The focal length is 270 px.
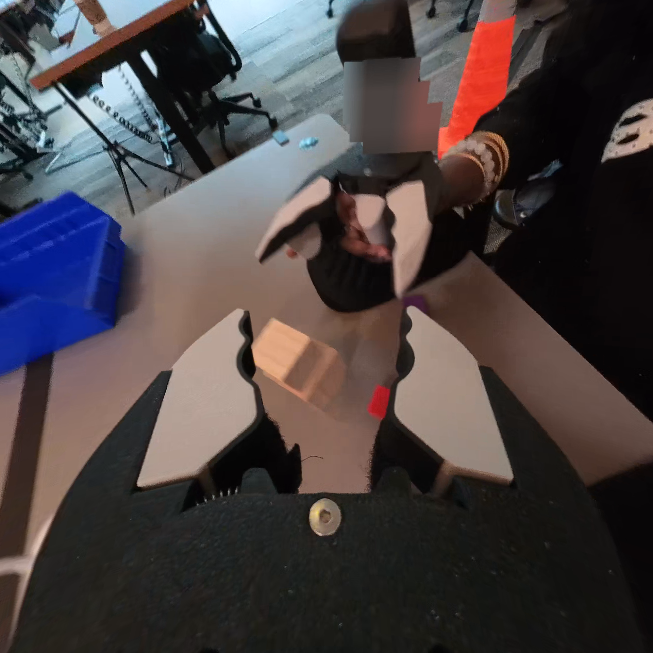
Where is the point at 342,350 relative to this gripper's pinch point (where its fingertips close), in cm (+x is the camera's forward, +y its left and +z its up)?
(14.7, -1.8, -3.4)

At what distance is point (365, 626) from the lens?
0.126 ft

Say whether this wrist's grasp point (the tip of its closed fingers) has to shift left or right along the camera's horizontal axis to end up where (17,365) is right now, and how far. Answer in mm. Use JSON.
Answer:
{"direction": "left", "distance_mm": 463}

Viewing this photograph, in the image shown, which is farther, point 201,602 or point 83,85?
point 83,85

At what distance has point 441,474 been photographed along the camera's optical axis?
0.204ft

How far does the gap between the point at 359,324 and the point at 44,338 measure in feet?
1.419

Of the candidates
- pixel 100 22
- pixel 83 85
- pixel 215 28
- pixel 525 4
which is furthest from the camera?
pixel 525 4

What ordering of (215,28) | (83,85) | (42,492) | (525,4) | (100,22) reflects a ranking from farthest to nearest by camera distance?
(525,4) → (215,28) → (83,85) → (100,22) → (42,492)

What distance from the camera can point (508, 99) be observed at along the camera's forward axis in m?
0.323

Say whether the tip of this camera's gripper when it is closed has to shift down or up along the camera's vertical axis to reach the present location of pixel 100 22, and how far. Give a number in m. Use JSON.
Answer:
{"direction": "up", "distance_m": 1.175}

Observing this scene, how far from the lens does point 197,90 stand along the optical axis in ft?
5.653

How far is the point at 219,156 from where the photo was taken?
1945 millimetres

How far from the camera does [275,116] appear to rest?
200.4cm

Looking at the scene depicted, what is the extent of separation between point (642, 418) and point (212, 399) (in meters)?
0.297

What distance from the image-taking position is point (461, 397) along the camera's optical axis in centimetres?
7.8

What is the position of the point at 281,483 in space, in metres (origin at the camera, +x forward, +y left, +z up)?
(0.245, 0.040, -0.141)

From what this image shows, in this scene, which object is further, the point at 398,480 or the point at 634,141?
the point at 634,141

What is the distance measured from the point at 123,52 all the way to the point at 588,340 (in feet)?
5.753

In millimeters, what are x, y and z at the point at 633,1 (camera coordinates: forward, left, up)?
(215, -241, 255)

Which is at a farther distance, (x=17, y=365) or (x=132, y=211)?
(x=132, y=211)

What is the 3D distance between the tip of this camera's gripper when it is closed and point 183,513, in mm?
106

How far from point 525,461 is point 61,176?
12.452ft

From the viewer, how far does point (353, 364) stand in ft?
0.924

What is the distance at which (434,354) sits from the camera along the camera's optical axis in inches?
3.70

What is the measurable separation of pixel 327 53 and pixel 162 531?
3172mm

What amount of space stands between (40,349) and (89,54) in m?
1.347

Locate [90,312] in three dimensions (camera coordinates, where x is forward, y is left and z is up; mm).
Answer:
(359, 310, 19)
